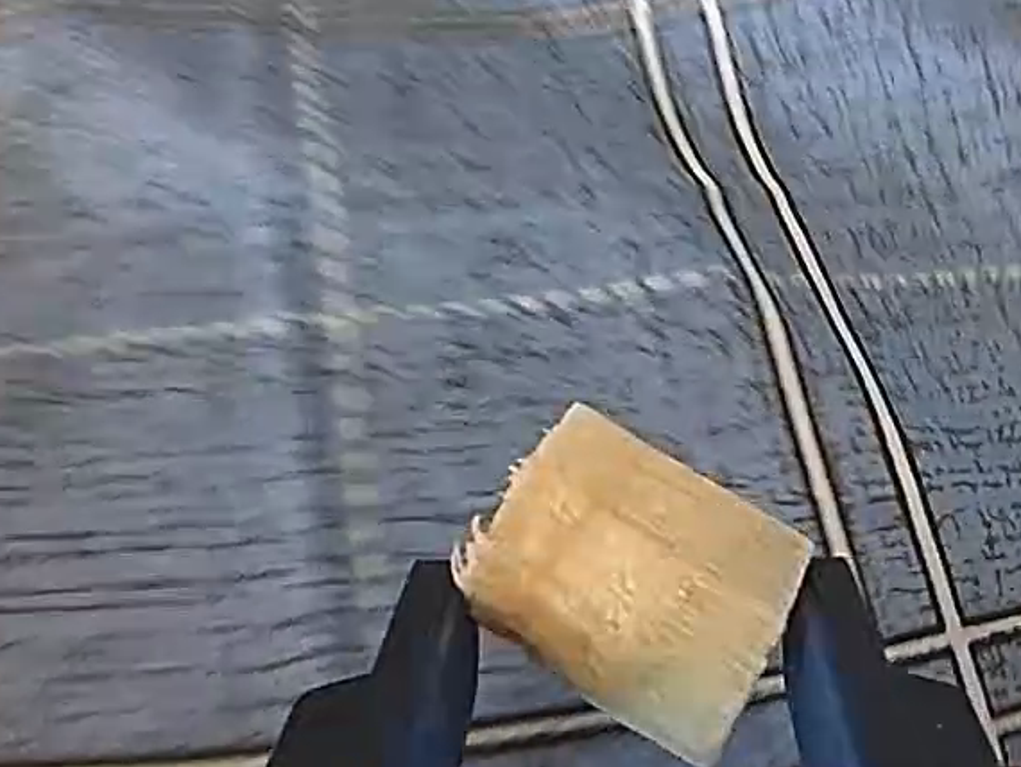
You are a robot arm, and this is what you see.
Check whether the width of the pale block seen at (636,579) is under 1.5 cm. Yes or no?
No.

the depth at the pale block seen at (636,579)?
About 11.5 cm.

